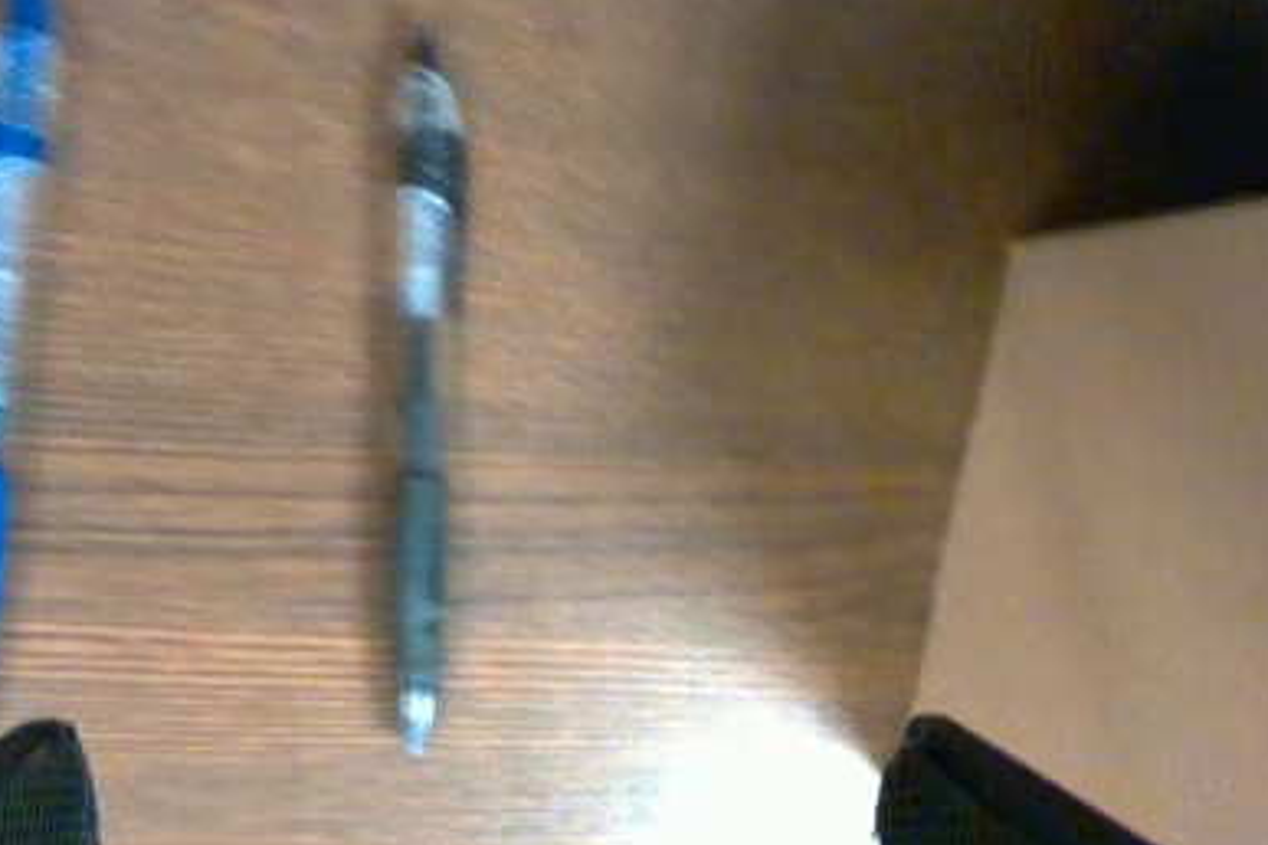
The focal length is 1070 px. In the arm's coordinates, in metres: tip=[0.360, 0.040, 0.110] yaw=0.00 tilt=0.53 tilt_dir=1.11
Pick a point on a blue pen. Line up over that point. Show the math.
Blue pen: at (11, 86)
Spot straight below the gripper: (342, 579)
Gap right in the picture ~ -0.061 m
Gap up in the picture ~ 0.091 m
Picture right, in the arm's axes = (cos(yaw), sin(yaw)) = (cos(0.00), sin(0.00)) = (1.000, 0.000)
Picture up, in the arm's axes = (-sin(yaw), cos(yaw)) = (0.000, 1.000)
Move = gap right * picture right + gap up * picture up = -0.061 * (1.000, 0.000) + 0.091 * (0.000, 1.000) = (-0.061, 0.091) m
New position = tip + move = (0.360, 0.040) + (-0.061, 0.091) = (0.299, 0.131) m
Distance to move = sqrt((-0.061)**2 + 0.091**2) = 0.110 m
Already lined up (within 0.02 m)? 0.110 >= 0.02, so no
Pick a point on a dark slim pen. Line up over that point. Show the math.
Dark slim pen: at (430, 126)
Spot straight below the gripper: (342, 579)
Gap right in the picture ~ 0.015 m
Gap up in the picture ~ 0.090 m
Picture right, in the arm's axes = (cos(yaw), sin(yaw)) = (cos(0.00), sin(0.00)) = (1.000, 0.000)
Picture up, in the arm's axes = (-sin(yaw), cos(yaw)) = (0.000, 1.000)
Move = gap right * picture right + gap up * picture up = 0.015 * (1.000, 0.000) + 0.090 * (0.000, 1.000) = (0.015, 0.090) m
New position = tip + move = (0.360, 0.040) + (0.015, 0.090) = (0.375, 0.130) m
Distance to move = sqrt(0.015**2 + 0.090**2) = 0.091 m
Already lined up (within 0.02 m)? 0.091 >= 0.02, so no
